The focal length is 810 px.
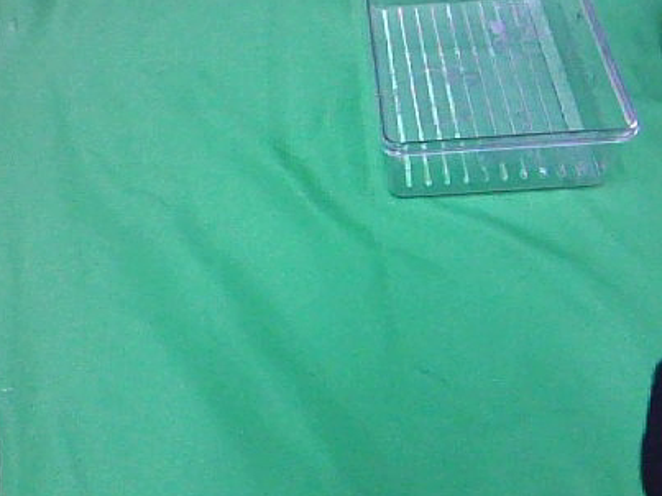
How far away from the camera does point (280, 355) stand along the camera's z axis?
1.305 feet

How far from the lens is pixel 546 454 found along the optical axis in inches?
14.42

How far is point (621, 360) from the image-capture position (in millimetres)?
393

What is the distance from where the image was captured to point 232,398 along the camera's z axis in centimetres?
38.5

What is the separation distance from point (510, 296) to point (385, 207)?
8.5cm

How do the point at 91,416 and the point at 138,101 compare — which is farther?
the point at 138,101

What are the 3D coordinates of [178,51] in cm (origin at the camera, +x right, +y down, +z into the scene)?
(-10.2, -13.1, 53.6)

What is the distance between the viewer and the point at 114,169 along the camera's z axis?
1.554ft

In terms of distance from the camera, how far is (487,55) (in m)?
0.525

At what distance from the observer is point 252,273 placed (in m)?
0.427

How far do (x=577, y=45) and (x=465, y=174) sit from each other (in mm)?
124

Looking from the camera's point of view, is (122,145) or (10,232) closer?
(10,232)

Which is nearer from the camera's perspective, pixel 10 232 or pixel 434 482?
pixel 434 482

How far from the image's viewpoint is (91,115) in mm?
501

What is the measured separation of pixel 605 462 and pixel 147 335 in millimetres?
222

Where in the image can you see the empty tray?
[495,56]

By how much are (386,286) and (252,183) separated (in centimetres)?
10.4

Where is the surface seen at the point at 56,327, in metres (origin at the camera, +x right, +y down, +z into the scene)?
(-0.138, 0.040, 0.411)
